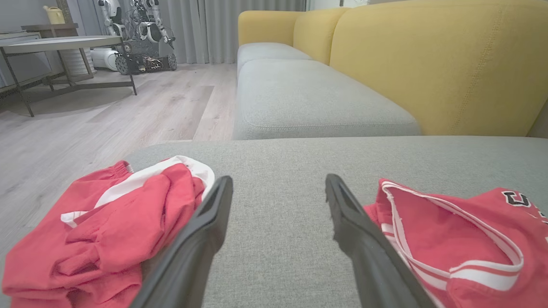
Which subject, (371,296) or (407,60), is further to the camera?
(407,60)

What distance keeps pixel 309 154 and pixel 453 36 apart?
0.596 metres

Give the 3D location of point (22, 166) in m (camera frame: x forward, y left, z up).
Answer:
(1.060, 1.177, -0.059)

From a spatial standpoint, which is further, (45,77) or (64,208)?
(45,77)

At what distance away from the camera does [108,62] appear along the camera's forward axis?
2.883 metres

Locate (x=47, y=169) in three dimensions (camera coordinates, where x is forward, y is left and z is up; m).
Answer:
(1.043, 1.033, -0.068)

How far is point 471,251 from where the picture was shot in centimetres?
20.7

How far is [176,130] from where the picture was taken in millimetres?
1426

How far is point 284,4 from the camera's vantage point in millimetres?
3347

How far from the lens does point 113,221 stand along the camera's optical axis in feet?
0.741

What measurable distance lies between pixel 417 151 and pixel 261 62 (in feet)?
3.828

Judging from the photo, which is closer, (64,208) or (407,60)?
(64,208)

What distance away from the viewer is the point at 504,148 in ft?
1.463

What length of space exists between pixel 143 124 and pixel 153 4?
215.6cm

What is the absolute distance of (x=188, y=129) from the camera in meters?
1.441

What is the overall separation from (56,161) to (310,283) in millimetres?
1396

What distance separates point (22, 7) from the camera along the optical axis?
2181mm
